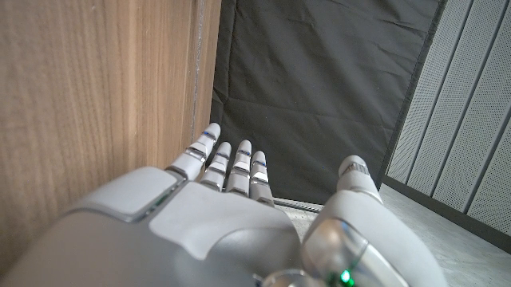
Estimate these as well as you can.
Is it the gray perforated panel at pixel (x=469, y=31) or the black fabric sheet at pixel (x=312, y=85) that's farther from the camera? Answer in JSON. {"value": "gray perforated panel"}
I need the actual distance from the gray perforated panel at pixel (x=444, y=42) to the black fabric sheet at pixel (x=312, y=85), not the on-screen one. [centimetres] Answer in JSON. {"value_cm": 129.7}
